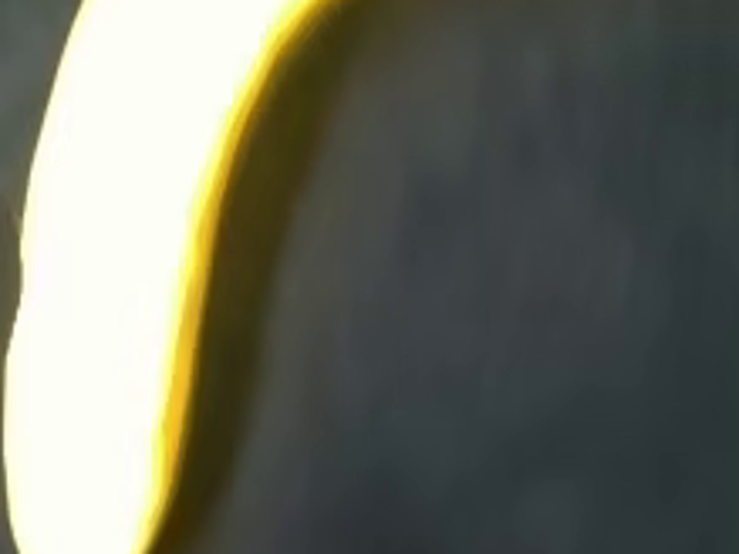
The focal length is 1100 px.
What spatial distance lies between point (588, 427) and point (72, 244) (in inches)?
4.06

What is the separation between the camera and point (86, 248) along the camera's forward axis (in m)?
0.19

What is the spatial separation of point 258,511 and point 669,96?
114 mm

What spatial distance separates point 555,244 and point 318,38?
0.06 meters

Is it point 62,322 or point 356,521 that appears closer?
point 62,322

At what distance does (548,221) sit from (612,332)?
0.081ft

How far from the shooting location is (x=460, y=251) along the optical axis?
8.29 inches

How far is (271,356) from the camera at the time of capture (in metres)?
0.22

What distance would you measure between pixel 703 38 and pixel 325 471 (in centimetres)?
10.9

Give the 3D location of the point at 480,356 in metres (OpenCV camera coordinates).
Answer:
(0.021, 0.015, 0.213)

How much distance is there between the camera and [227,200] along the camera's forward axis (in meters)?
0.21

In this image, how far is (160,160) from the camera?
187mm

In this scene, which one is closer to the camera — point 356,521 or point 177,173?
point 177,173

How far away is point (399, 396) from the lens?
0.22m

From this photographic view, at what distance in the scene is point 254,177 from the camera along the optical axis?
0.699 feet

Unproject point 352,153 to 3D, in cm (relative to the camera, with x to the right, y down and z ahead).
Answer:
(-0.3, -2.3, 21.0)

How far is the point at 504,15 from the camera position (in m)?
0.20

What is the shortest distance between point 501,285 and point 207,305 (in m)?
0.06

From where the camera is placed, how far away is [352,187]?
0.21 metres

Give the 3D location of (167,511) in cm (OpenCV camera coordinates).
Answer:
(-4.2, 4.9, 22.6)
